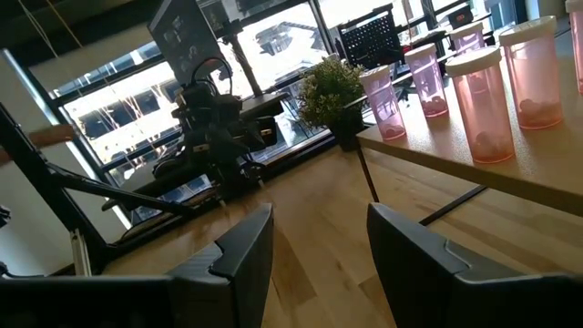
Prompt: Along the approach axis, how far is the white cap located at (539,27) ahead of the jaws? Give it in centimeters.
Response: About 8 centimeters.

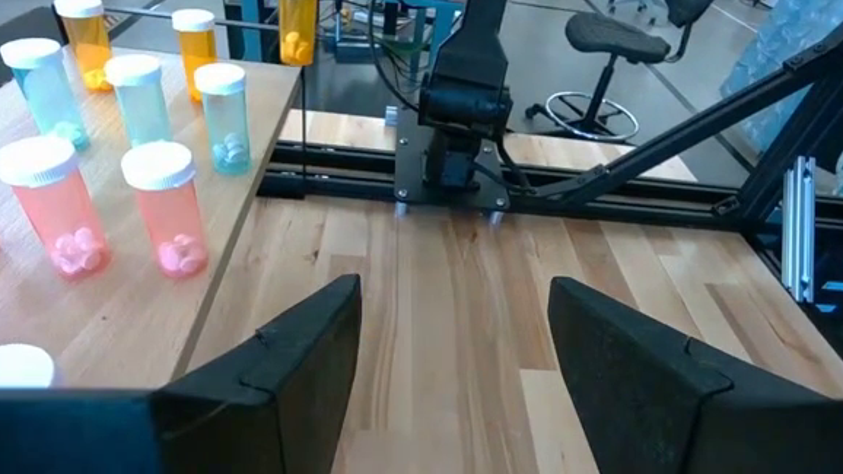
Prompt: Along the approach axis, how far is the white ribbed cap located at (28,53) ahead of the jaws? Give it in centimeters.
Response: About 17 centimeters.

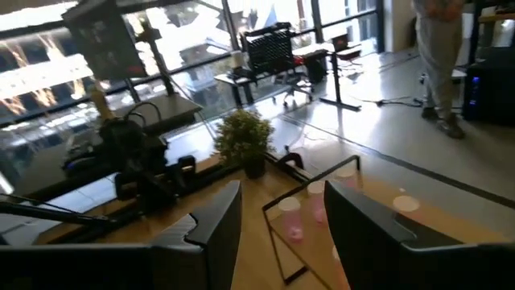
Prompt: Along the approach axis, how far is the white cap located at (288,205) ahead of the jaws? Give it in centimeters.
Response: About 20 centimeters.

